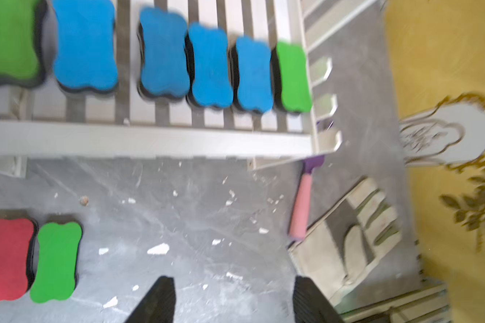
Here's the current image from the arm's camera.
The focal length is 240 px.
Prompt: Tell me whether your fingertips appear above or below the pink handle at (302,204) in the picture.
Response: Below

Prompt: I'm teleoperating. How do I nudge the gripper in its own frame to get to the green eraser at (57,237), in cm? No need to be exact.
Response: Left: 18 cm / down: 10 cm / forward: 13 cm

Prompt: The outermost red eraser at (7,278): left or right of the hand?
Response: Left

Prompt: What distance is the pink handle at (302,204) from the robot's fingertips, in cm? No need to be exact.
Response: 32 cm

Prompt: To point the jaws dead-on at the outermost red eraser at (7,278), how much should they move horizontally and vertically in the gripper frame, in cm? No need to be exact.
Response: Left: 21 cm / down: 12 cm

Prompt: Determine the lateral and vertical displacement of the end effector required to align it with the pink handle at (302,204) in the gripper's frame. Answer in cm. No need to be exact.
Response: Right: 12 cm / down: 16 cm

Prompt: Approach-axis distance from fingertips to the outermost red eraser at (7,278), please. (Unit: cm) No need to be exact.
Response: 9 cm

